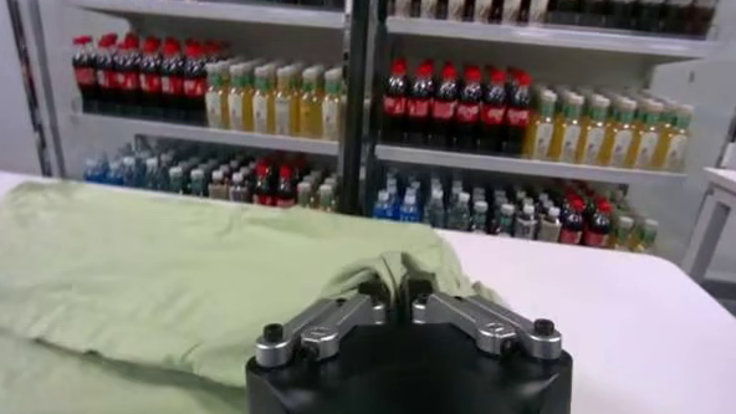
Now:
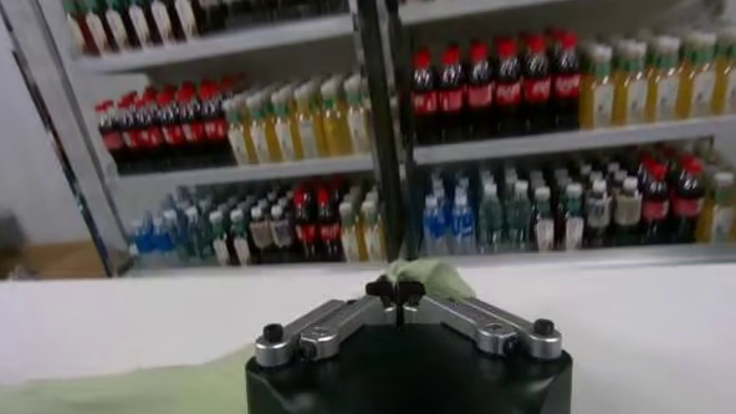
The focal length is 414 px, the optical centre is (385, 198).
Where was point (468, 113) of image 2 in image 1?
[430, 123]
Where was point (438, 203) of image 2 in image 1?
[389, 198]
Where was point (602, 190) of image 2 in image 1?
[530, 213]
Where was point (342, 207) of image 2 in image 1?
[301, 185]
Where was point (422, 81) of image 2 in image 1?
[395, 86]
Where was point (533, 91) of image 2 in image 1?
[489, 115]
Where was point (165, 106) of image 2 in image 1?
[148, 55]
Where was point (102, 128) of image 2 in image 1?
[76, 61]
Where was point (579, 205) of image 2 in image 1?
[510, 222]
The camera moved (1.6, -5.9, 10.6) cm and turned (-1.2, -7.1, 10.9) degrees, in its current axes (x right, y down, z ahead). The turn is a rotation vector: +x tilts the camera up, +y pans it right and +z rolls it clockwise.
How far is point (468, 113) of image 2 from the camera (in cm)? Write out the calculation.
In image 1: (430, 123)
Lens distortion: small
With the camera's turn undone = (430, 123) rotated by (1.2, 7.1, -10.9) degrees = (467, 100)
Parallax in y = 100 - 113 = -13 px
Pixels from centre = 100 - 198 = -98 px
Depth = (focal length * move down - pixels from centre * move ahead) / parallax = (414 * (-5.9) - (-98) * 10.6) / (-13) = (-2442.6 - (-1038.8)) / (-13) = -1403.8 / (-13) = 108.0 cm
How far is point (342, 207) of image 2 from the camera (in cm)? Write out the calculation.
In image 1: (301, 185)
Lens distortion: small
With the camera's turn undone = (301, 185) rotated by (1.2, 7.1, -10.9) degrees = (351, 188)
Parallax in y = 188 - 207 = -19 px
Pixels from centre = 188 - 198 = -10 px
Depth = (focal length * move down - pixels from centre * move ahead) / parallax = (414 * (-5.9) - (-10) * 10.6) / (-19) = (-2442.6 - (-106)) / (-19) = -2336.6 / (-19) = 123.0 cm
